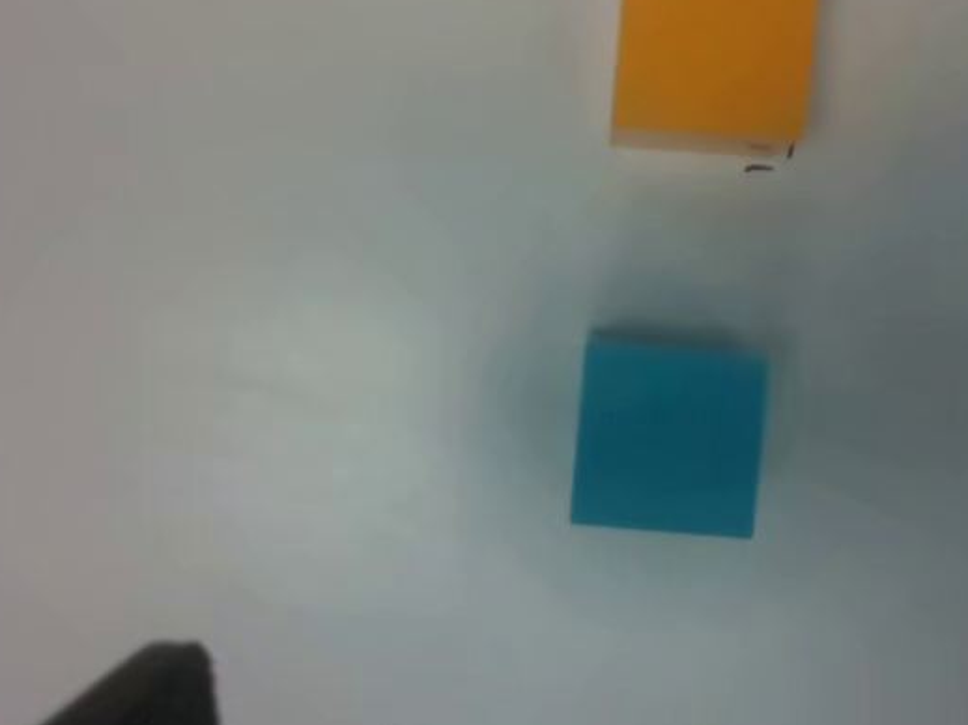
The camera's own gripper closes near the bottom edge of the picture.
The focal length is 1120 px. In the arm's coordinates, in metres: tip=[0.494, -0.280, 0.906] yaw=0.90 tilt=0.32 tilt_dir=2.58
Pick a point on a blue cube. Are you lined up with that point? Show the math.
Blue cube: pixel (669, 432)
Spot straight below the gripper: (610, 502)
Offset right in the picture ≈ 0.013 m
Offset up in the picture ≈ 0.016 m
Picture right, in the arm's axes = (cos(yaw), sin(yaw)) = (cos(0.90), sin(0.90)) = (0.622, 0.783)
Picture up, in the arm's axes = (-sin(yaw), cos(yaw)) = (-0.783, 0.622)
Move = offset right × picture right + offset up × picture up = 0.013 × (0.622, 0.783) + 0.016 × (-0.783, 0.622) = (-0.004, 0.020) m
New position = tip + move = (0.494, -0.280) + (-0.004, 0.020) = (0.490, -0.260) m
Distance to move = √((-0.004)² + 0.020²) = 0.02040 m
Lined up (within 0.02 m)? 0.02040 ≥ 0.02, so no
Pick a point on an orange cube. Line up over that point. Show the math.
Orange cube: pixel (716, 42)
Spot straight below the gripper: (610, 502)
Offset right in the picture ≈ 0.022 m
Offset up in the picture ≈ 0.096 m
Picture right, in the arm's axes = (cos(yaw), sin(yaw)) = (cos(0.90), sin(0.90)) = (0.622, 0.783)
Picture up, in the arm's axes = (-sin(yaw), cos(yaw)) = (-0.783, 0.622)
Move = offset right × picture right + offset up × picture up = 0.022 × (0.622, 0.783) + 0.096 × (-0.783, 0.622) = (-0.061, 0.077) m
New position = tip + move = (0.494, -0.280) + (-0.061, 0.077) = (0.433, -0.203) m
Distance to move = √((-0.061)² + 0.077²) = 0.098 m
Lined up before moving (within 0.02 m)? 0.098 ≥ 0.02, so no
